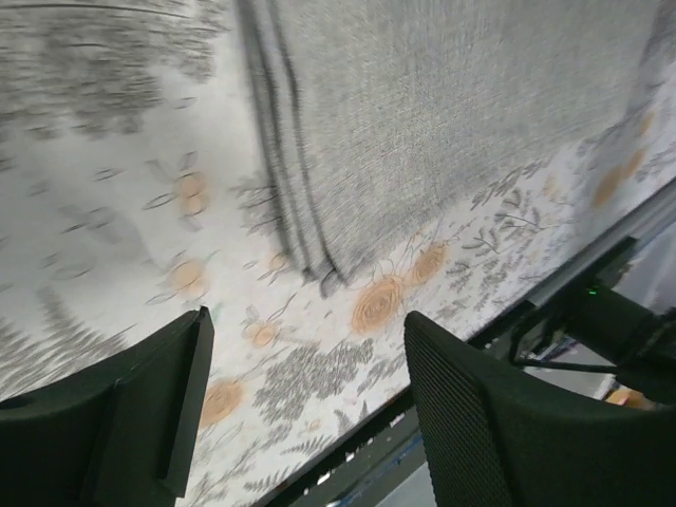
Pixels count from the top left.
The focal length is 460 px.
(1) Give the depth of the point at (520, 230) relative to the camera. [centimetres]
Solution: 33.8
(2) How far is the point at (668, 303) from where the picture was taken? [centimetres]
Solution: 75.7
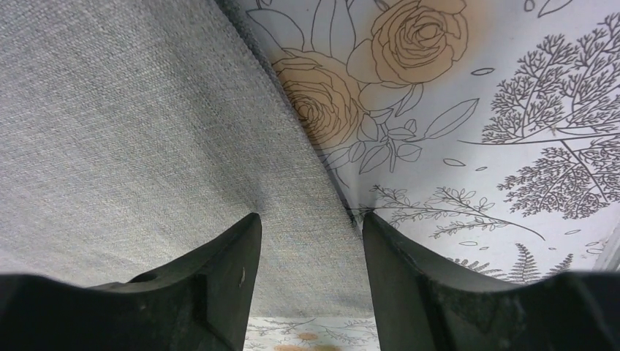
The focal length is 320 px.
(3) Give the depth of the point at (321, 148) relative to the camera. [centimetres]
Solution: 12.1
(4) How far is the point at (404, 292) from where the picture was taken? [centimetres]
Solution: 8.0
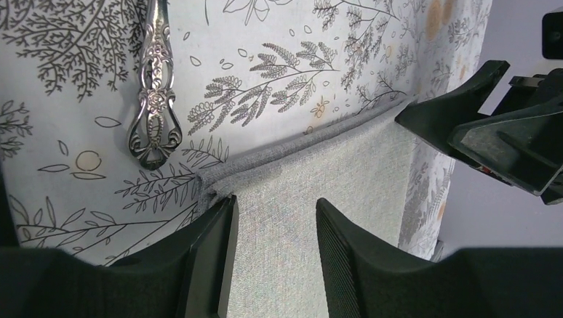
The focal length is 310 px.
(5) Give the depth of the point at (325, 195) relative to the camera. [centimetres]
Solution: 22.5
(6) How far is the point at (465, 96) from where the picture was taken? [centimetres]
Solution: 29.2
